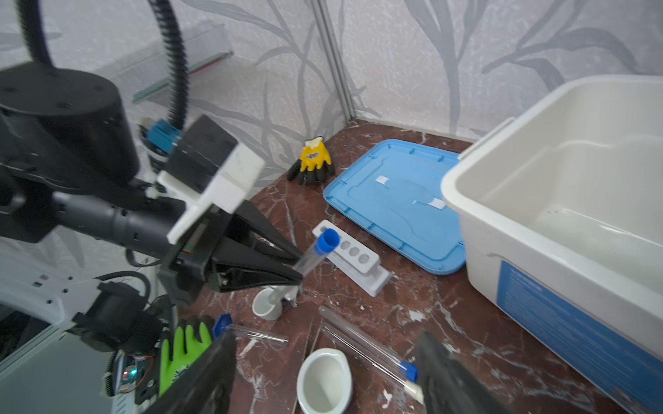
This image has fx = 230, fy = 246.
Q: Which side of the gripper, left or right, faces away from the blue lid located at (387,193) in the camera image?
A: left
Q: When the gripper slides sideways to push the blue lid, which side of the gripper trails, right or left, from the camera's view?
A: left
